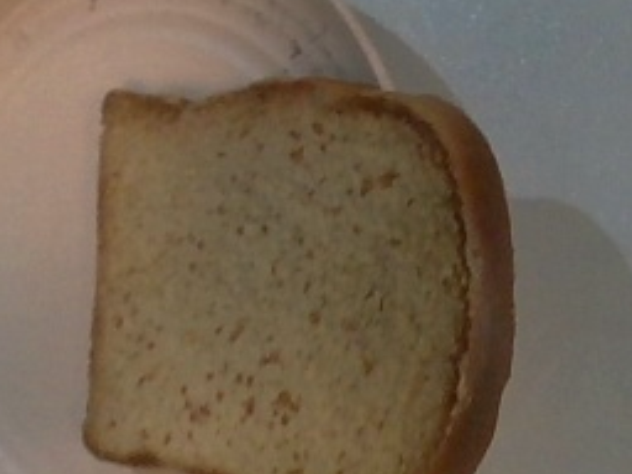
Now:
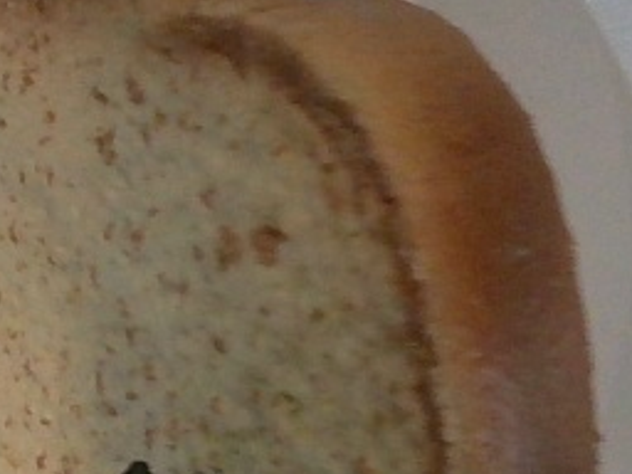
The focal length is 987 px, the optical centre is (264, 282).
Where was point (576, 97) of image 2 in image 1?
hidden
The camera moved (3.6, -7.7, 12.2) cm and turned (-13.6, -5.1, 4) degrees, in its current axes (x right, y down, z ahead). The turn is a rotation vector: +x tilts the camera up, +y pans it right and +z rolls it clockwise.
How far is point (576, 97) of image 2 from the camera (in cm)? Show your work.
In image 1: hidden, so can't triangulate
Estimated depth ≈ 13.4 cm
